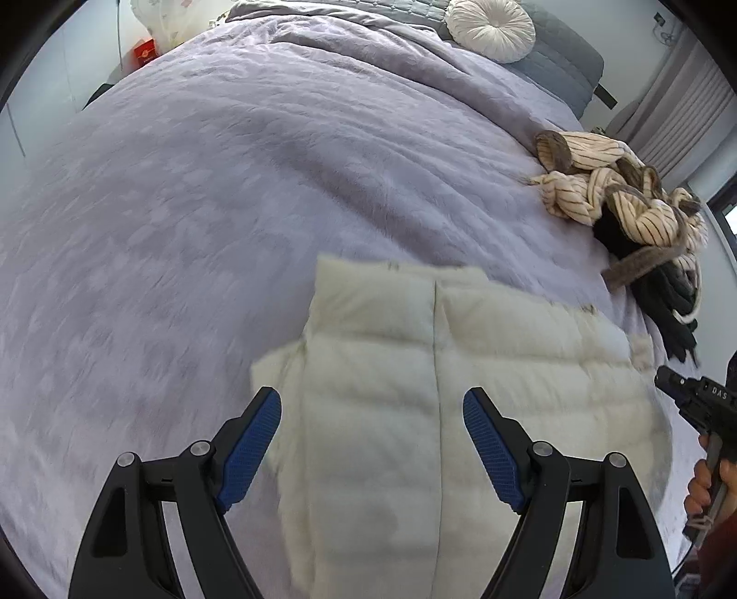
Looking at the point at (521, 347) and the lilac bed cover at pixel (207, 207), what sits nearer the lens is the point at (521, 347).
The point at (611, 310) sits 31.5 cm from the camera.
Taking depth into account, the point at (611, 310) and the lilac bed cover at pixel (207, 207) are 53.2 cm apart.
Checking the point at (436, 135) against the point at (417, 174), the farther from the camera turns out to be the point at (436, 135).
